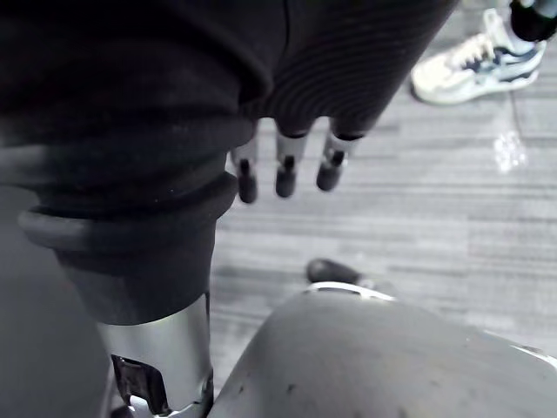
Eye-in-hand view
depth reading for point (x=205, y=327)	8 centimeters
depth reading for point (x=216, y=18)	4 centimeters
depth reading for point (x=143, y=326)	7 centimeters
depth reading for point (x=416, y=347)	10 centimeters
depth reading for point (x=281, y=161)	14 centimeters
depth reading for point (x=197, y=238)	6 centimeters
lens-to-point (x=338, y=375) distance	11 centimeters
